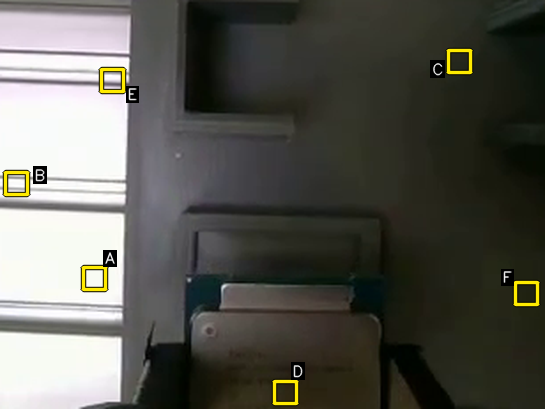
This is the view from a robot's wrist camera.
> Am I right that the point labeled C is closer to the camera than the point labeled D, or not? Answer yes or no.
no
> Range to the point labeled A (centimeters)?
22.0cm
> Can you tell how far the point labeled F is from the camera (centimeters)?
22.1cm
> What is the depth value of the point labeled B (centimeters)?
21.6cm
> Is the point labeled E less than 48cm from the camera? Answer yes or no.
yes
